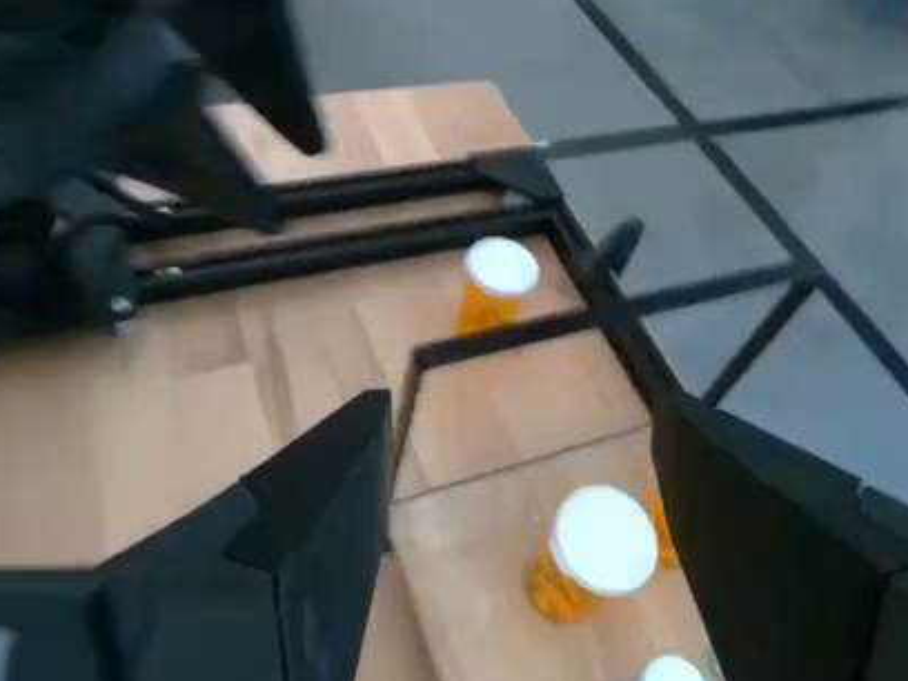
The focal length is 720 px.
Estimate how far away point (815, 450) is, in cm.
159.8
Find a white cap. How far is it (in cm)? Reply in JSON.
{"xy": [606, 537], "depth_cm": 30.2}
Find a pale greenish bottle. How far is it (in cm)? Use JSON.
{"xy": [668, 675], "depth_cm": 27.7}
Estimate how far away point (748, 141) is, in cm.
228.3
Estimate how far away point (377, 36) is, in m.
2.302
